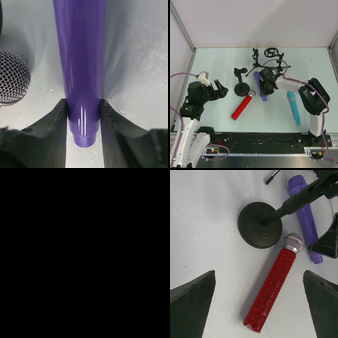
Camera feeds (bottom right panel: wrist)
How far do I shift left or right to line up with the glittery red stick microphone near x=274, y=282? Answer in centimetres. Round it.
right: 3
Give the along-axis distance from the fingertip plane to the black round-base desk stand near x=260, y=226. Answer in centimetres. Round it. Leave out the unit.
18
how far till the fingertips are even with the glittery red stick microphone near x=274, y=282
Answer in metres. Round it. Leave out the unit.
0.08
